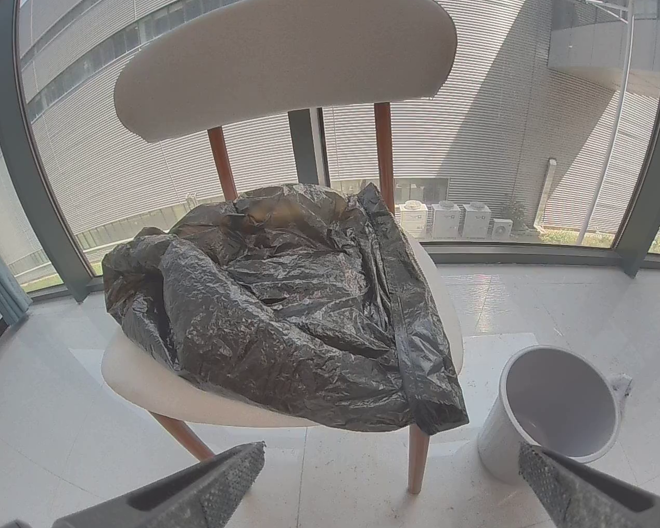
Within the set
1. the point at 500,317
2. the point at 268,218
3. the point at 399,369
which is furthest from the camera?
the point at 500,317

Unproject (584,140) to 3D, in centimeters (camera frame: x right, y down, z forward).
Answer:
(97.3, -56.3, 77.1)

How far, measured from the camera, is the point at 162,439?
581 millimetres

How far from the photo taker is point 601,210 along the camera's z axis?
0.881 m

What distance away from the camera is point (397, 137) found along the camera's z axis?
935 millimetres

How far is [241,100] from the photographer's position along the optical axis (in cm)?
37.2

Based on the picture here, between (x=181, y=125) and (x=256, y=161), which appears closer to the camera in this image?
(x=181, y=125)

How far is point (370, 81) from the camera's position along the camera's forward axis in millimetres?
339

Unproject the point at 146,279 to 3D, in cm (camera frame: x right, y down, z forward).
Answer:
(-19.7, 0.9, 27.0)

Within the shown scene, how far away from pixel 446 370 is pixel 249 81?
418 millimetres

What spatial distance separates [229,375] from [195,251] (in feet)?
0.368

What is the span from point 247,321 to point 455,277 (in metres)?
0.956

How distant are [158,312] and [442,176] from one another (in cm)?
101.0

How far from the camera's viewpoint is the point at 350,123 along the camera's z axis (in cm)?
92.7

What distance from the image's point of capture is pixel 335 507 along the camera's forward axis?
1.321ft

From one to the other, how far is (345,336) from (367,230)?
199mm

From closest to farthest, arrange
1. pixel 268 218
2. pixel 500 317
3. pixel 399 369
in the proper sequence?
pixel 399 369
pixel 268 218
pixel 500 317

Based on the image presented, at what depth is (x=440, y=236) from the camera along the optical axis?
109.2cm

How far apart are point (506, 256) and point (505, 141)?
465mm

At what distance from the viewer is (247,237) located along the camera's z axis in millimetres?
323

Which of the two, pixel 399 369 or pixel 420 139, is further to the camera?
pixel 420 139

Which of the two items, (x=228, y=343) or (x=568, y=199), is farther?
(x=568, y=199)

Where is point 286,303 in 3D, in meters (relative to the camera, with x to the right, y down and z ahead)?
(-0.040, 0.035, 0.244)
